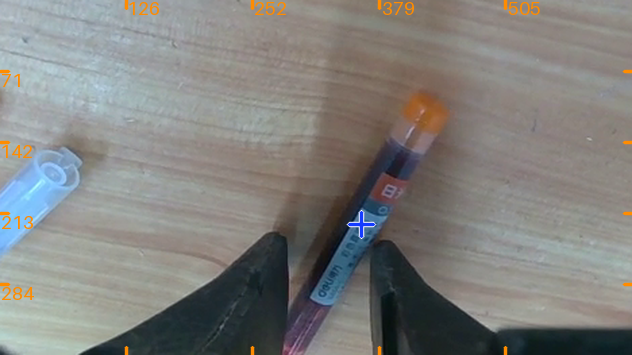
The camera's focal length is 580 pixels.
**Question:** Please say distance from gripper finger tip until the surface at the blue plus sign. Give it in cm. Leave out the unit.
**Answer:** 1.2

